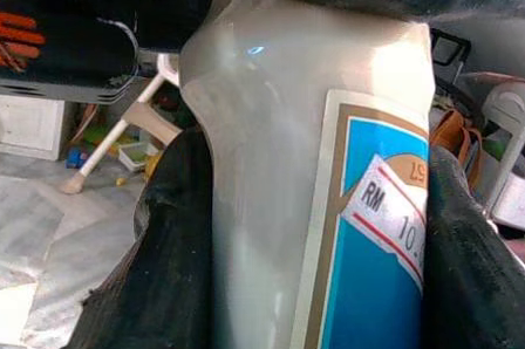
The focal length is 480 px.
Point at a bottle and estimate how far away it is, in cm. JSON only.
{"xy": [308, 96], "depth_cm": 6.7}
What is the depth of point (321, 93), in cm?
6.7
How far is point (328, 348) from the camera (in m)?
0.061
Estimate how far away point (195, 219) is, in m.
0.069
